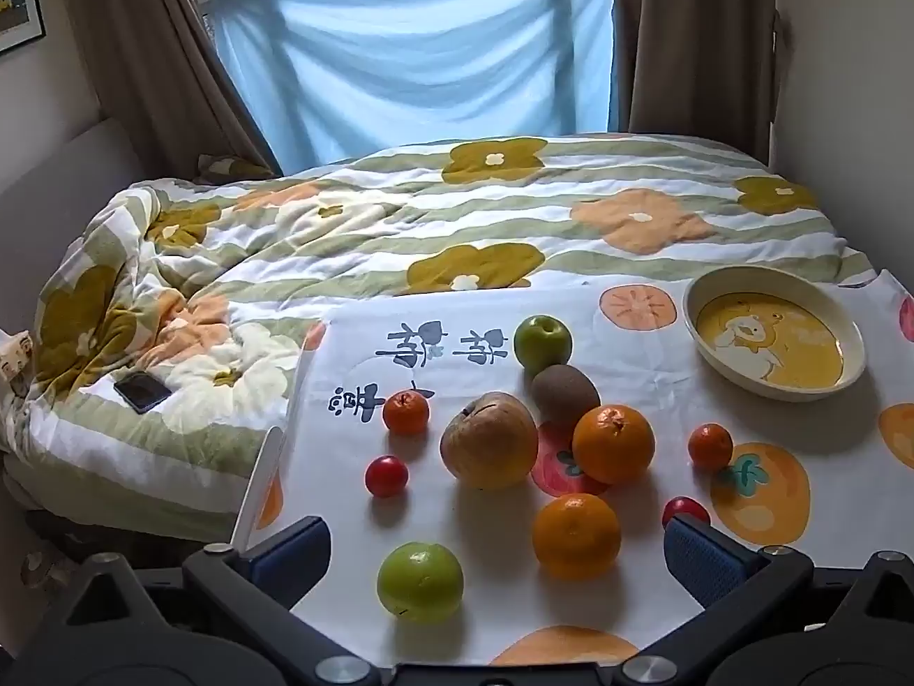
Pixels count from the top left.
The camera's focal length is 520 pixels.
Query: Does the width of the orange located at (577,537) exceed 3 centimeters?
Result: yes
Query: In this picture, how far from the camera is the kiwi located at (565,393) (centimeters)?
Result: ~41.8 centimeters
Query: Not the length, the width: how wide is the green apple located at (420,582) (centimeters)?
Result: ~5.5 centimeters
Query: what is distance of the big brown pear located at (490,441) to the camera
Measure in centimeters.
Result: ~35.1 centimeters
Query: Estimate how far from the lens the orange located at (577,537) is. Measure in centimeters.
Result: ~31.8 centimeters
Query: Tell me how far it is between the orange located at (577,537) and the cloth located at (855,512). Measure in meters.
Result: ~0.242 meters
